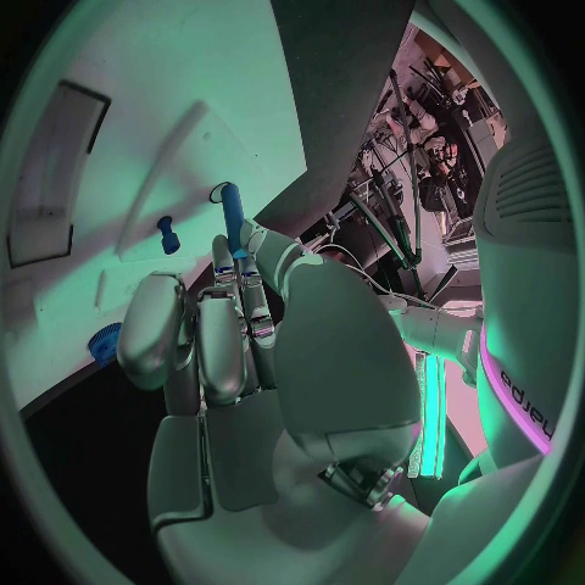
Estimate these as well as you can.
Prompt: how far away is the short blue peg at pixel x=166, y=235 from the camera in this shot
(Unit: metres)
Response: Approximately 0.099m

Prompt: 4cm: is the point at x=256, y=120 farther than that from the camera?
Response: Yes

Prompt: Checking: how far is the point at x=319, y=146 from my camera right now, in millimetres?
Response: Approximately 175mm

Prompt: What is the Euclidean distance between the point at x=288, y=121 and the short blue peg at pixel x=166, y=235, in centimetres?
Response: Approximately 12.1cm

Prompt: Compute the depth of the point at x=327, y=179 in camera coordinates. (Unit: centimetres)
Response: Approximately 29.4cm

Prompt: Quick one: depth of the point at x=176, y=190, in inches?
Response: Approximately 3.5in

